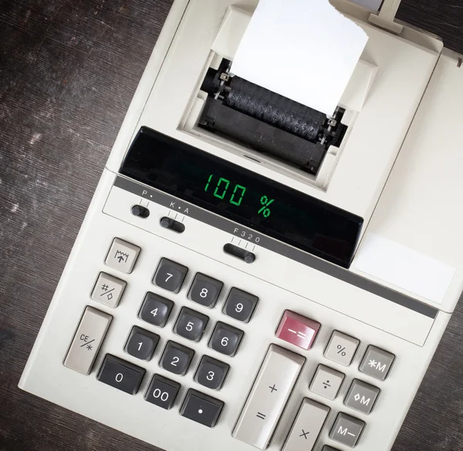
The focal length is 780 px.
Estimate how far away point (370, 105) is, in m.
0.399
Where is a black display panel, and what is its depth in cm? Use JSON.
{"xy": [243, 196], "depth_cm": 40.7}
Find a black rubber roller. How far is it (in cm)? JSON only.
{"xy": [275, 109], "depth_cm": 40.2}
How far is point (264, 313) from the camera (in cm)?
41.9
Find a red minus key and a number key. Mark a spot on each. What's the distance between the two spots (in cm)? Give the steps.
Red minus key: pixel (298, 330), depth ≈ 41.3 cm
Number key: pixel (120, 374), depth ≈ 42.2 cm
Gap in the image plane ≈ 9.8 cm
Depth gap = 42.2 - 41.3 = 0.9 cm
Distance = √(gap in the image plane² + depth gap²) = √(9.8² + 0.9²) = 9.8 cm
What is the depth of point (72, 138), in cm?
48.2
